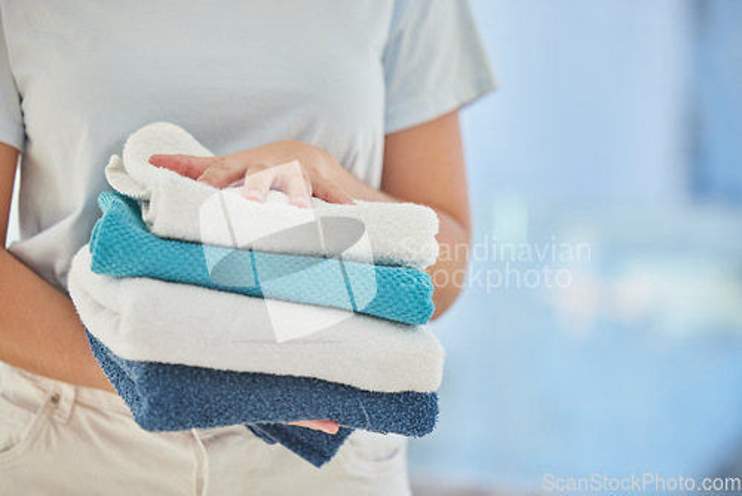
Tip to tip, the cream towel at (269, 217) measures about 28 centimeters.
Looking through the camera, the stack of folded towel at (258, 305) is about 80 centimeters away.
The depth at the cream towel at (269, 217) is 81 centimeters.
The 3D distance between the stack of folded towel at (258, 305) and the cream towel at (269, 217) comes to 7 centimeters.
